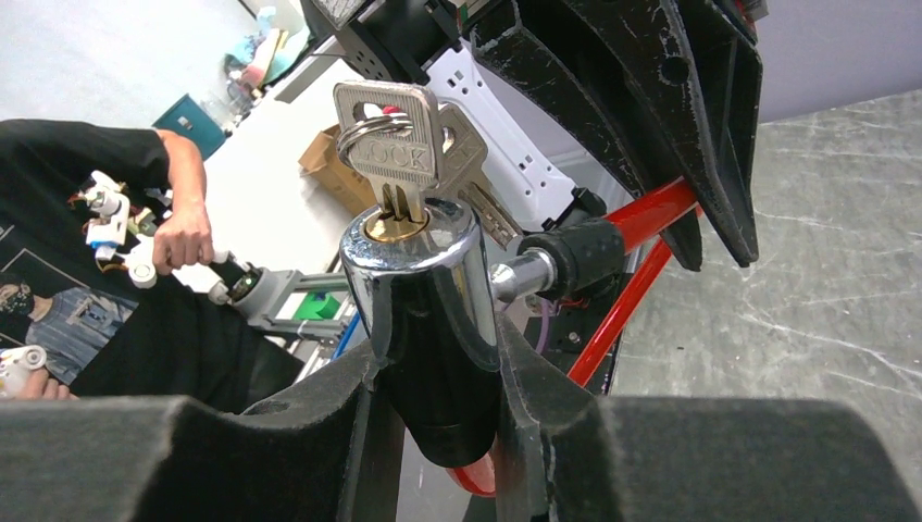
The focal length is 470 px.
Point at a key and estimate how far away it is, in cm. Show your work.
Location: (395, 144)
Opposite edges: (388, 83), (388, 214)
Apparent span = 214 - 83 = 131 px
Real span: about 2.4 cm
Depth = focal length * real span / apparent span = 470 * 2.4 / 131 = 8.6 cm
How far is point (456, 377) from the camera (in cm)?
9.6
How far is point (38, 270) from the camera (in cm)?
73.1
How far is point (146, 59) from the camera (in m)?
2.459
